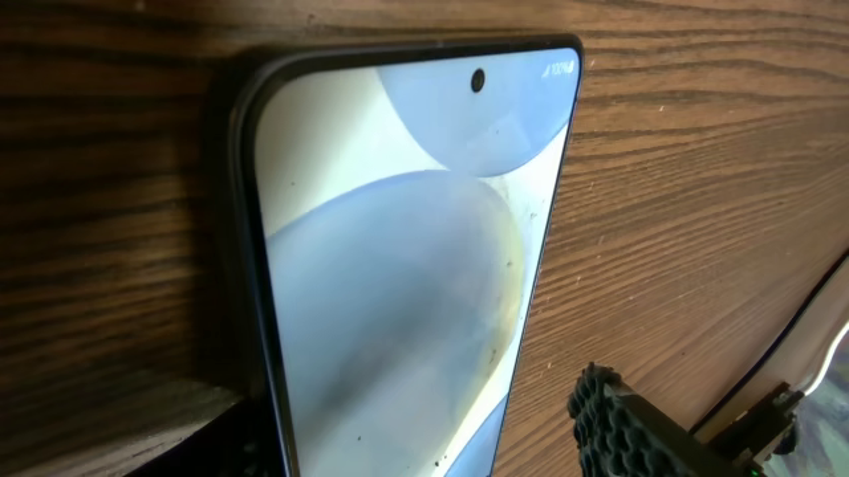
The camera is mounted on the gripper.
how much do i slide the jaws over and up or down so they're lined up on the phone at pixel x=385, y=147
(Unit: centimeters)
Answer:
That's 0.5 centimeters left and 5.6 centimeters up.
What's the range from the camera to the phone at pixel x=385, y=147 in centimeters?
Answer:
6.7 centimeters, roughly.
